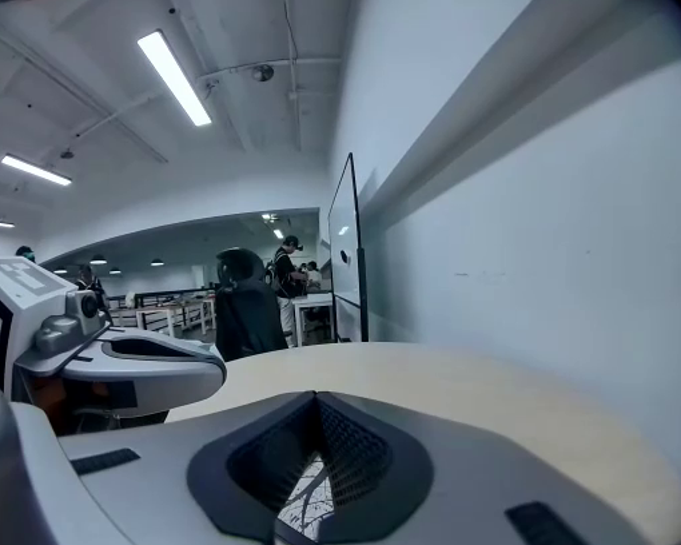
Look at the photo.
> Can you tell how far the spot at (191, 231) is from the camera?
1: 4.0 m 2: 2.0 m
1
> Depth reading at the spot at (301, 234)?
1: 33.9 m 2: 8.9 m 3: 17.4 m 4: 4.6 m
4
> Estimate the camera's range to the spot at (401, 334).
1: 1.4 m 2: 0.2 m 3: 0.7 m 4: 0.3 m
1
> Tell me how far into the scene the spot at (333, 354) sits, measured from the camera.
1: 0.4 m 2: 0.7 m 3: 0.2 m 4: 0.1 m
2
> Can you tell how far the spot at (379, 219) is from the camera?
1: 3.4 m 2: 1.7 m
2
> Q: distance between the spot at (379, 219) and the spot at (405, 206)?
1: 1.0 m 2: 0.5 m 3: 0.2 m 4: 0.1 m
2
